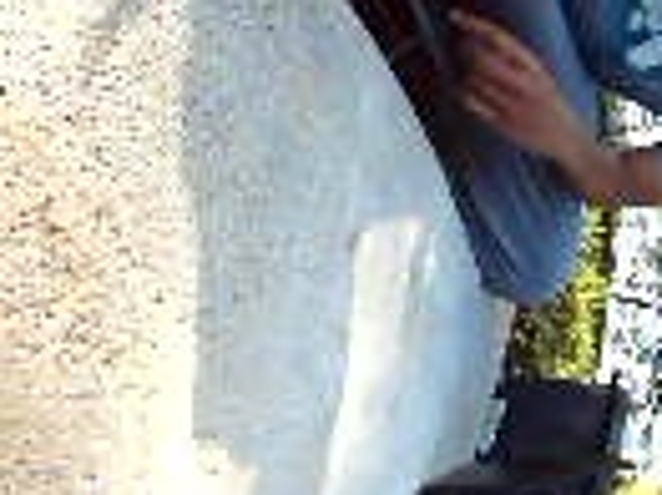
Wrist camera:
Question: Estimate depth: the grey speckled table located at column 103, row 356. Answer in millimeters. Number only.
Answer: 91

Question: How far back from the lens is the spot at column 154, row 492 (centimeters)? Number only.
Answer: 10.6

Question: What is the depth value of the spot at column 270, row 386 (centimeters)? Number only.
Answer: 15.7

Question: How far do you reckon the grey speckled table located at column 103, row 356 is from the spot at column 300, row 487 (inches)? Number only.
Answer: 5.9

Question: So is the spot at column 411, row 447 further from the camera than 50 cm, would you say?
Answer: no

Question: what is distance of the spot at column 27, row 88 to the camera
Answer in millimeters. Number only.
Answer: 72

